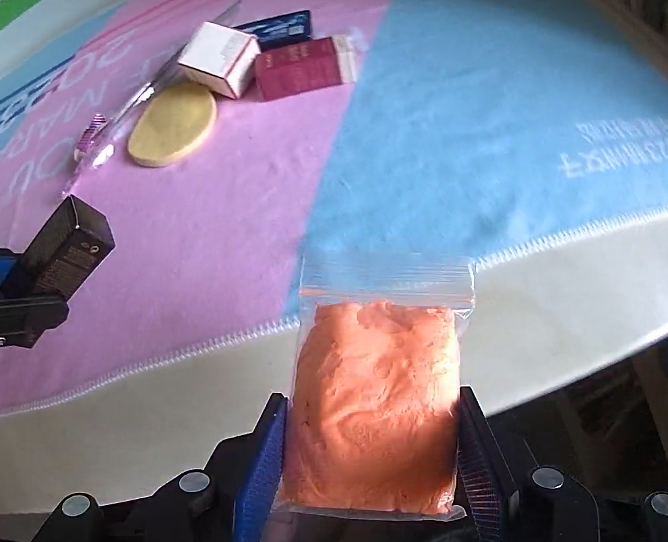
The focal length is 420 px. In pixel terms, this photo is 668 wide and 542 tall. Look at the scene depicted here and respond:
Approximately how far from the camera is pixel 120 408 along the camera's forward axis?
0.642 feet

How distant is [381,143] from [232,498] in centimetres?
21.7

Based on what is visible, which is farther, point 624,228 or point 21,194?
point 21,194

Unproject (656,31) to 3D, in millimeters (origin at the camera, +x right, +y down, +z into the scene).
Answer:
(335, -271, 285)

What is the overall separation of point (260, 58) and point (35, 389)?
0.268m

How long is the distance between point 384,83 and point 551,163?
0.413 ft

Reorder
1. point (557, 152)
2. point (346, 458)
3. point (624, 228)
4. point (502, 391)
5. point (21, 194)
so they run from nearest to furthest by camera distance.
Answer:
point (346, 458) < point (502, 391) < point (624, 228) < point (557, 152) < point (21, 194)

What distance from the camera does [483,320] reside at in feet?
0.616

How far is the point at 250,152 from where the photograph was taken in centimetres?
25.6

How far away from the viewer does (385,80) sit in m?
0.269

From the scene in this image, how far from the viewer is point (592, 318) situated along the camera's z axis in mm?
179

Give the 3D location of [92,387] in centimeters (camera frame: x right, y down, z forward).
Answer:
(-14.1, 6.4, 20.2)

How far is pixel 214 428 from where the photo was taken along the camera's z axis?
0.607 feet

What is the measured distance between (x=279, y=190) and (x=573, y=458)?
892mm

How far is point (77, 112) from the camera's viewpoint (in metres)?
0.332

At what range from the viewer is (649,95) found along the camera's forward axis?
0.785 feet

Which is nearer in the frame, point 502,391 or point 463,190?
point 502,391
